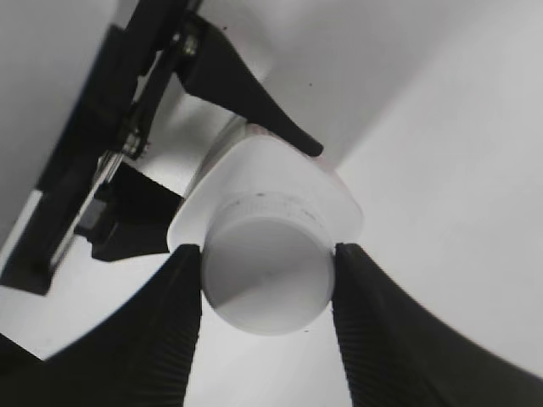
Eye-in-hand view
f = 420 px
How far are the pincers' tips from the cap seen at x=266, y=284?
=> 1.0 cm
